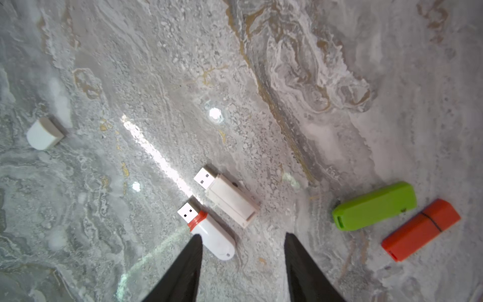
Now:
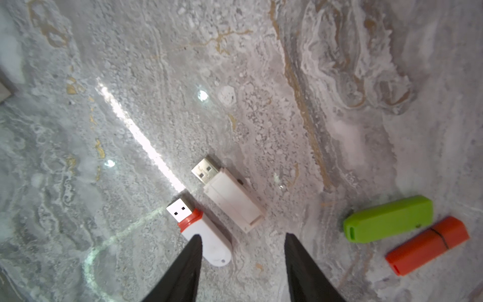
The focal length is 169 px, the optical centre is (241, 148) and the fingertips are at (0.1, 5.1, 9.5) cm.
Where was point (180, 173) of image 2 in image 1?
[186, 182]
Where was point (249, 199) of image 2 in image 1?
[243, 198]
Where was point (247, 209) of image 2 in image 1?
[242, 207]
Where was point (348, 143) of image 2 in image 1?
[323, 142]
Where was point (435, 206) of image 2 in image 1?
[420, 190]
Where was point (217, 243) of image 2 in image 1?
[221, 239]
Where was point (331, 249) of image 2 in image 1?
[327, 239]
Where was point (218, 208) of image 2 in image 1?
[220, 208]
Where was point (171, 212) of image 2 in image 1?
[181, 215]
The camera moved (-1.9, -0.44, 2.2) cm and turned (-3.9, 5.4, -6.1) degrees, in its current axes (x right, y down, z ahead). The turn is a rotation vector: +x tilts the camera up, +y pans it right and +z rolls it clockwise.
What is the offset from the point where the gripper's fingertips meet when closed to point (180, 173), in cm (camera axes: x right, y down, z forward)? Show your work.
Match in image 1: (186, 182)
Lens distortion: small
Corrected for the turn = (186, 182) rotated by (3.9, -5.4, 6.1) degrees = (166, 164)
Disparity in x = 166 - 180 = -14 px
Pixels from centre = 166 - 241 = -75 px
Depth = (focal length * move right - pixels from centre * move ahead) / disparity = (169 * (-1.9) - (-75) * 2.2) / (-14) = (-321.1 - (-165)) / (-14) = -156.1 / (-14) = 11.2 cm
Right of the camera = (x - centre x) * depth / focal length = (180 - 241) * 11.2 / 169 = -4.0 cm
Down from the camera = (y - centre y) * depth / focal length = (173 - 148) * 11.2 / 169 = 1.7 cm
From the fingertips = (right, down, depth) - fingertips = (-4.0, 1.7, 11.2) - (0.1, 5.1, 9.5) = (-4.1, -3.4, 1.7) cm
Between the fingers? no
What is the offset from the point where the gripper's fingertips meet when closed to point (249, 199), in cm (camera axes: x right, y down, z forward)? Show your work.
Match in image 1: (243, 198)
Lens distortion: small
Corrected for the turn = (243, 198) rotated by (3.9, -5.4, 6.1) degrees = (223, 185)
Disparity in x = 223 - 249 = -26 px
Pixels from centre = 223 - 241 = -18 px
Depth = (focal length * move right - pixels from centre * move ahead) / disparity = (169 * (-1.9) - (-18) * 2.2) / (-26) = (-321.1 - (-39.6)) / (-26) = -281.5 / (-26) = 10.8 cm
Right of the camera: about 0.5 cm
Down from the camera: about 3.0 cm
From the fingertips = (right, down, depth) - fingertips = (0.5, 3.0, 10.8) - (0.1, 5.1, 9.5) = (0.4, -2.1, 1.3) cm
Between the fingers? no
